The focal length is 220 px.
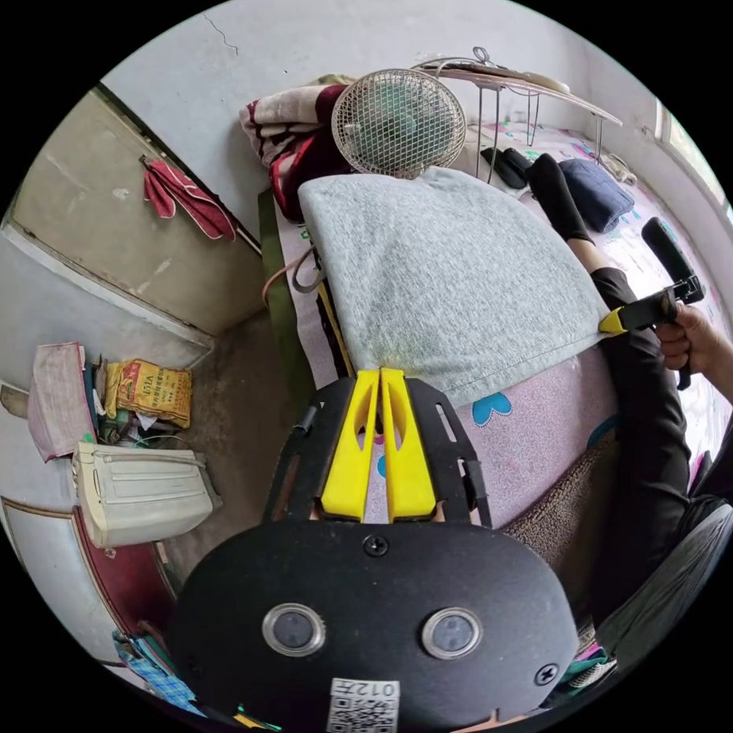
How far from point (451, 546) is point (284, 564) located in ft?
0.137

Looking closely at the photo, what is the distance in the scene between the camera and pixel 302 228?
0.418 metres

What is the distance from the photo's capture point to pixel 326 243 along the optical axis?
0.143 meters

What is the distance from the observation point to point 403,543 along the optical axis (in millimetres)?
44

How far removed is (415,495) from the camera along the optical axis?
0.204 feet

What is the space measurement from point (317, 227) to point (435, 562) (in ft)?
0.627

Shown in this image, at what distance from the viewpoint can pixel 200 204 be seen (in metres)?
0.468

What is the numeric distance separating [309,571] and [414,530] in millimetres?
28

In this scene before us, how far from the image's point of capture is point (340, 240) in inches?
5.66

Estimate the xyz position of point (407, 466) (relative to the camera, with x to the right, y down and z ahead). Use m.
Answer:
(0.014, 0.034, 0.071)

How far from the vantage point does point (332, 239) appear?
0.471 feet

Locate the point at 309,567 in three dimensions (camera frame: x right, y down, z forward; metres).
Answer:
(-0.014, 0.047, 0.039)

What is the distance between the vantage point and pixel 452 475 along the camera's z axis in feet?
0.218

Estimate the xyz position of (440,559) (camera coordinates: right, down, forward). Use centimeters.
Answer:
(1.8, 4.7, 4.0)

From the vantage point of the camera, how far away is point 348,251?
143 millimetres

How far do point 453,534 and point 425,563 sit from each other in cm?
1.1
